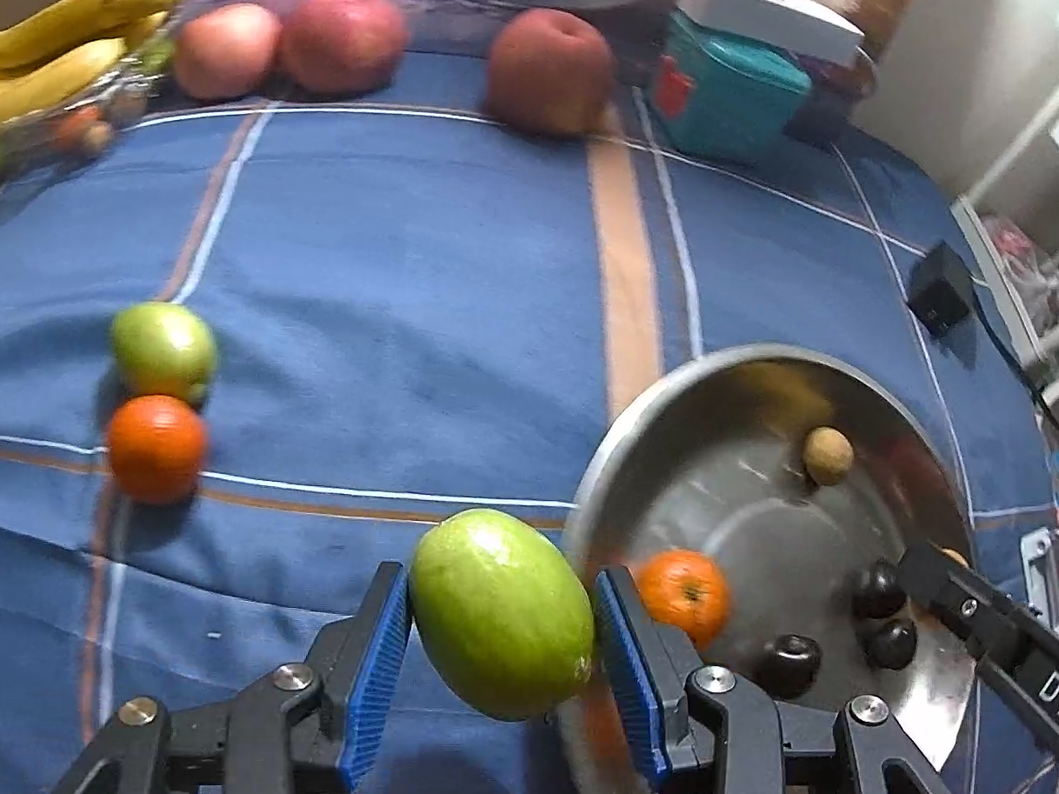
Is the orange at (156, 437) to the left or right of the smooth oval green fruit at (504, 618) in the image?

Left.

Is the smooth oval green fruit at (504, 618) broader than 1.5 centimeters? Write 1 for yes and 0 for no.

1

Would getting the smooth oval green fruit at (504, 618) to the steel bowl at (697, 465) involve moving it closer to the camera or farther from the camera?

Farther.

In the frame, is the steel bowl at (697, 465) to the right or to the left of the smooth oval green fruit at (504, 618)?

Right.

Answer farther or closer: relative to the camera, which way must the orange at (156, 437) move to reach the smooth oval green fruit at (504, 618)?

Closer.

